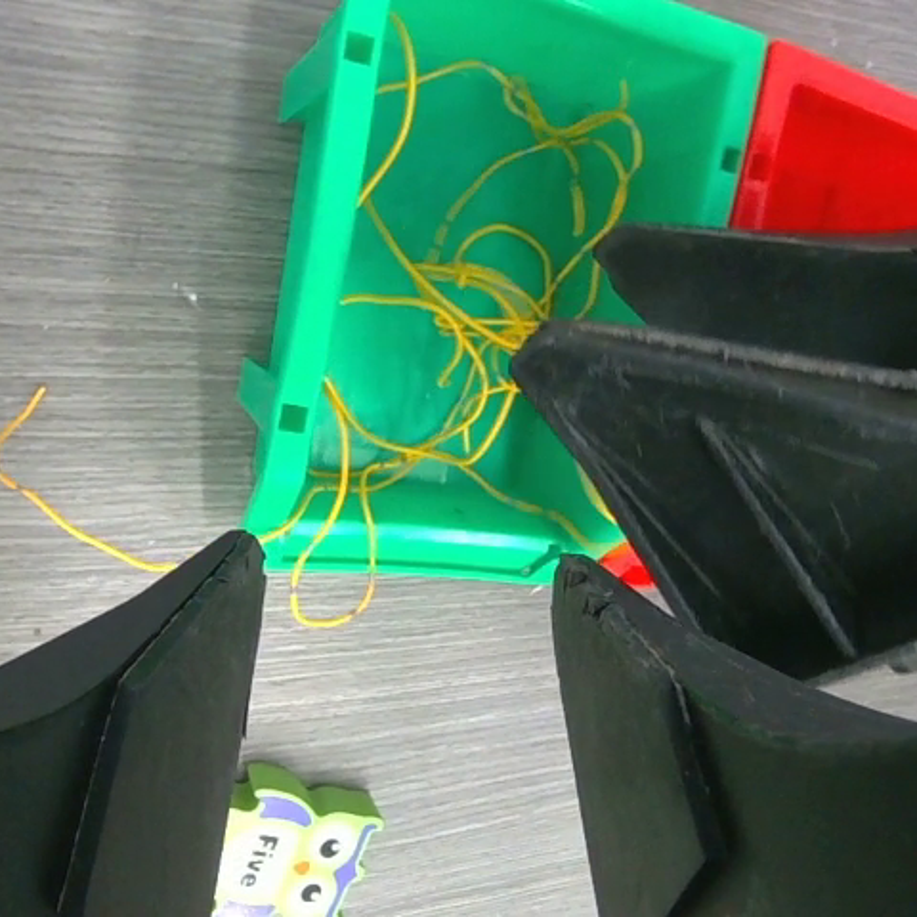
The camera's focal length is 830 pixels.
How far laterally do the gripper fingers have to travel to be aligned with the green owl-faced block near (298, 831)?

41 mm to the left

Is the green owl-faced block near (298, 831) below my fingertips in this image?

yes

